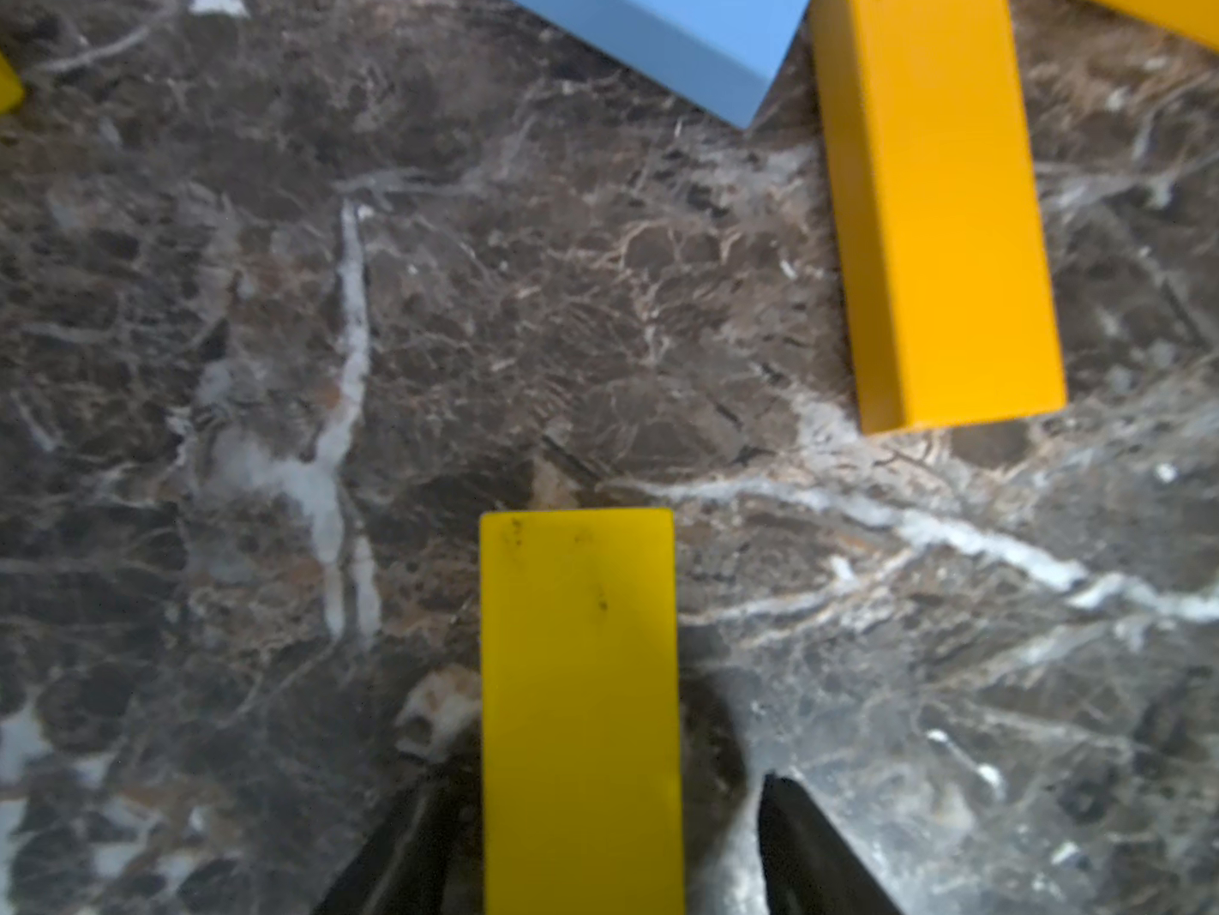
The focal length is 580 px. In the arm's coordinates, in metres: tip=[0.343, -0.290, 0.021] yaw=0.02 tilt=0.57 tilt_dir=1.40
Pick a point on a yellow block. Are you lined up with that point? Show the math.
Yellow block: at (584, 816)
Where the gripper would land: (595, 803)
Gap right in the image ≈ -0.002 m
Gap up in the image ≈ 0.001 m
Image right, in the arm's axes = (cos(yaw), sin(yaw)) = (cos(0.02), sin(0.02)) = (1.000, 0.020)
Image up, in the arm's axes = (-sin(yaw), cos(yaw)) = (-0.020, 1.000)
Move = gap right × image right + gap up × image up = -0.002 × (1.000, 0.020) + 0.001 × (-0.020, 1.000) = (-0.002, 0.001) m
Target = tip + move = (0.343, -0.290) + (-0.002, 0.001) = (0.341, -0.289) m
Distance to move = √((-0.002)² + 0.001²) = 0.002 m
Lined up (within 0.02 m)? 0.002 < 0.02, so yes
